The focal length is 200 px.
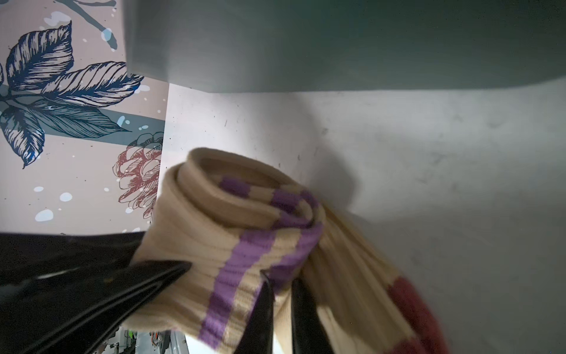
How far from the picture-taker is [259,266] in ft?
0.266

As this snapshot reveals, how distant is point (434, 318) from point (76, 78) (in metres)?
0.740

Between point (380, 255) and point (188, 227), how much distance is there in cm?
7.4

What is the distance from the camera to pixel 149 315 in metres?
0.091

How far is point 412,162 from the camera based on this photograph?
7.1 cm

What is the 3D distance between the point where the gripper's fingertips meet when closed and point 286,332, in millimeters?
28

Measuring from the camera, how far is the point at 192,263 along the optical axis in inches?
3.42

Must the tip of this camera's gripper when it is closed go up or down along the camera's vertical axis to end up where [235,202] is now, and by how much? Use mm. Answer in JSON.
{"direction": "up", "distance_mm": 41}

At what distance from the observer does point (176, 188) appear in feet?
0.246

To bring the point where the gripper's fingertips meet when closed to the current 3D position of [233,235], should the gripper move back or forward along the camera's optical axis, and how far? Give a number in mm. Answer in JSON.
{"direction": "back", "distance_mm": 25}

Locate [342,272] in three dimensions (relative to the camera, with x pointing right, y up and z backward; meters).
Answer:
(0.023, -0.036, -0.077)

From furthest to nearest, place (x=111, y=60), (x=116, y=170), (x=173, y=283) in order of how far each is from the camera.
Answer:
1. (x=116, y=170)
2. (x=111, y=60)
3. (x=173, y=283)

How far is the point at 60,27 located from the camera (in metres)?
0.449

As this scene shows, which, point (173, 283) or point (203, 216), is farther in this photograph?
point (173, 283)

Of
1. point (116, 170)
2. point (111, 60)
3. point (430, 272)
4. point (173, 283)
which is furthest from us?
point (116, 170)

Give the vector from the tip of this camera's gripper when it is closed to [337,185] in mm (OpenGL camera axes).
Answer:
(28, 45, -2)

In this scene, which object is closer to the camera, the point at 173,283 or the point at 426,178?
the point at 426,178

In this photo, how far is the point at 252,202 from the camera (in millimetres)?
74

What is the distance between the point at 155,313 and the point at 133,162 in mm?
636

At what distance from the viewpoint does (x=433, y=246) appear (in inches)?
2.61

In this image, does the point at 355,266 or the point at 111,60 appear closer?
the point at 355,266

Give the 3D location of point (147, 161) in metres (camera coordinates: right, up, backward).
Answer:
(-0.413, 0.037, -0.609)

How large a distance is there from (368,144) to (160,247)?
0.094 metres

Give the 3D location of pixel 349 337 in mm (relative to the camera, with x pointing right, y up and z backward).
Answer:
(24, -54, -70)

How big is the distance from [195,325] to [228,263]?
42 millimetres

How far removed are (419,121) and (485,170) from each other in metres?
0.023

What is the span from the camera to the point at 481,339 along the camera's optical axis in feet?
0.186
